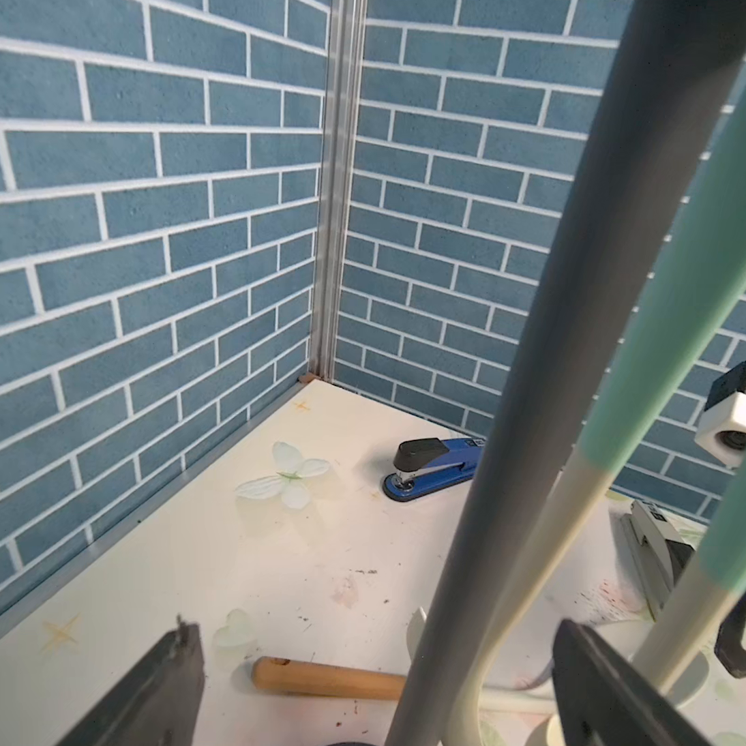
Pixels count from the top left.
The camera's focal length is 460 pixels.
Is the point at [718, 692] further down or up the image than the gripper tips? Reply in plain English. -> In the image, the point at [718, 692] appears further down.
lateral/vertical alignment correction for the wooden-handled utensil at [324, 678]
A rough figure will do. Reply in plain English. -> 39 millimetres to the left and 262 millimetres down in the gripper's own frame.
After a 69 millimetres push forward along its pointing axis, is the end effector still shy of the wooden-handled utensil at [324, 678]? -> yes
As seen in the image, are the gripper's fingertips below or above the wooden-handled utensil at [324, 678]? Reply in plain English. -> In the image, the gripper's fingertips are above the wooden-handled utensil at [324, 678].
